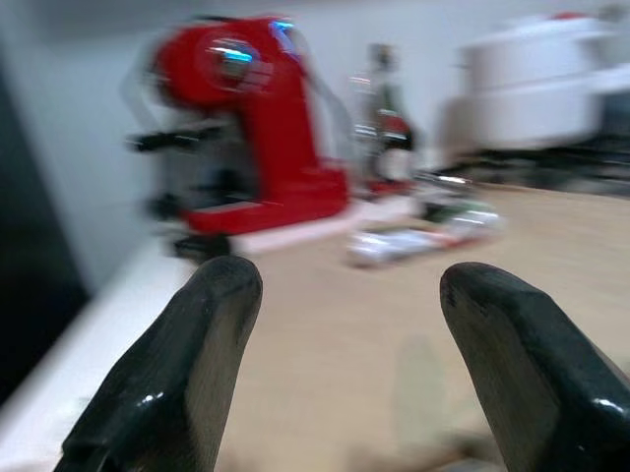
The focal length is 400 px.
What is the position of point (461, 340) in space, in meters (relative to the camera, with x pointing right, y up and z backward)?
(0.034, -0.025, -0.095)

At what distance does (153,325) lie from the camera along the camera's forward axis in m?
0.068

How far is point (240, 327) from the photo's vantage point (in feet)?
0.294

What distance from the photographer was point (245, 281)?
90 millimetres

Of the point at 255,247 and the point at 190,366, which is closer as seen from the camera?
the point at 190,366

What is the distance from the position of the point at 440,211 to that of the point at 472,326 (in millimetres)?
405

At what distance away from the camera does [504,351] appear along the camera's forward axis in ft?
0.238

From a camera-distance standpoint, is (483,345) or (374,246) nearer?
(483,345)

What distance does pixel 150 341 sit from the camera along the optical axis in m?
0.064

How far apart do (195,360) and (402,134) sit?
0.657m

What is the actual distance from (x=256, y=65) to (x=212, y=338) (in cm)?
51.6

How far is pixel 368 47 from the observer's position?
72.2cm

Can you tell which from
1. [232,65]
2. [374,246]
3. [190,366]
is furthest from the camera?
[232,65]

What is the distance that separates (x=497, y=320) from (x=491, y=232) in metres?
0.360

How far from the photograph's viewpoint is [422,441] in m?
0.194

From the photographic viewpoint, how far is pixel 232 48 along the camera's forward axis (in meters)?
0.507

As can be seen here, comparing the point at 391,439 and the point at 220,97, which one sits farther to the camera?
the point at 220,97

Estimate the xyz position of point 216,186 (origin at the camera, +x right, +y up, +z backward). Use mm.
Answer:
(-186, 90, -707)

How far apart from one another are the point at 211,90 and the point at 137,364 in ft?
1.676

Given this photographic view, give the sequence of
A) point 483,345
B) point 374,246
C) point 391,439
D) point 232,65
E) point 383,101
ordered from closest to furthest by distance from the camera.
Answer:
point 483,345 < point 391,439 < point 374,246 < point 232,65 < point 383,101

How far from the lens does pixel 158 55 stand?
0.513 m

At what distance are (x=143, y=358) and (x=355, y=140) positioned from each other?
642 mm

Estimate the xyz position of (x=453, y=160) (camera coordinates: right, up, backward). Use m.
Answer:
(0.260, 0.149, -0.779)
